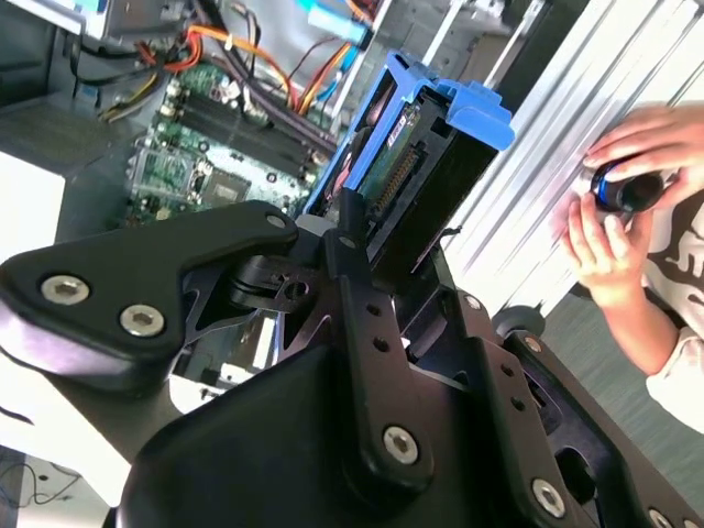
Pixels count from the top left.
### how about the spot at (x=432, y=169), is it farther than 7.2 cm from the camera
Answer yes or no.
yes

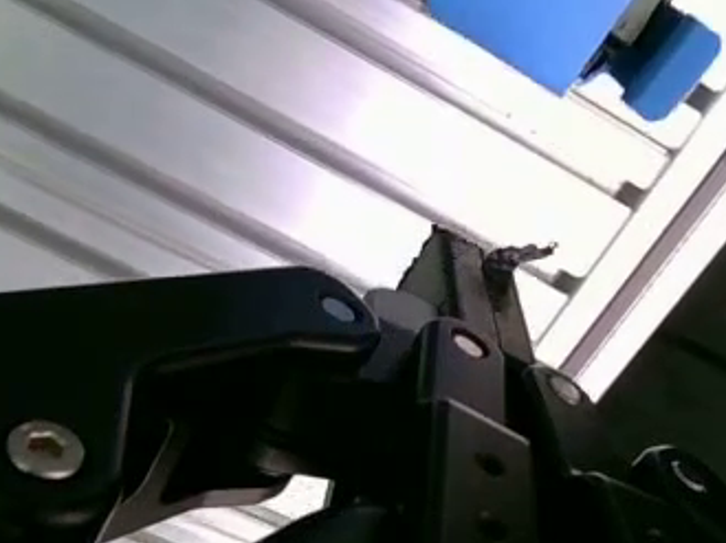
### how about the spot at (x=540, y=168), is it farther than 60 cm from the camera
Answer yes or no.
no

